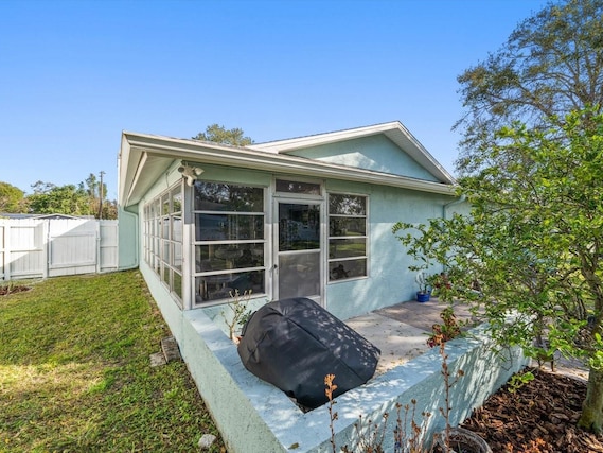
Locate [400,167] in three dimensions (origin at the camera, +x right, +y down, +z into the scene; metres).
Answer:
(2.89, -1.74, 8.05)

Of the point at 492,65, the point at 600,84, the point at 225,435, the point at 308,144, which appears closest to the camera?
the point at 225,435

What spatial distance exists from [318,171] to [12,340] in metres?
6.28

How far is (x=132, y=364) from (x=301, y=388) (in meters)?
3.43

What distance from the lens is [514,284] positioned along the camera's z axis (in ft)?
8.07

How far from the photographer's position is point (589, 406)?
2.35 m

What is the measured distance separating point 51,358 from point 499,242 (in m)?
6.37

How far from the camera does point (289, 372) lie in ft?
6.91

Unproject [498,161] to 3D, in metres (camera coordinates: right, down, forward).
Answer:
(1.89, -0.62, 2.60)

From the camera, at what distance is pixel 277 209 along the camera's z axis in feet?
15.6

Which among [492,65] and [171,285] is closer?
[171,285]

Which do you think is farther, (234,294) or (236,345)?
(234,294)

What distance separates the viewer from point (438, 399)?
232cm

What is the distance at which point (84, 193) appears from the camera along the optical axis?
50205 millimetres

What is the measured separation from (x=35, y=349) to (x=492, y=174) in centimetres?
713

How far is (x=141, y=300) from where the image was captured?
781cm

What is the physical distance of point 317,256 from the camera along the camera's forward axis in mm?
5394

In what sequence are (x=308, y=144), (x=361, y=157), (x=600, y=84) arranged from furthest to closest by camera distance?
1. (x=600, y=84)
2. (x=361, y=157)
3. (x=308, y=144)

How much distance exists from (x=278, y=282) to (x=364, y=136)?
439cm

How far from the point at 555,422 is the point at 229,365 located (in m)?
2.98

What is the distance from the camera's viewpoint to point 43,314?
6.76 metres

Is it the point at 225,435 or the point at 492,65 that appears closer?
the point at 225,435

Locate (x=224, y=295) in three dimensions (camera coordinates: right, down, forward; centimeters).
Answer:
(-117, 105, 434)
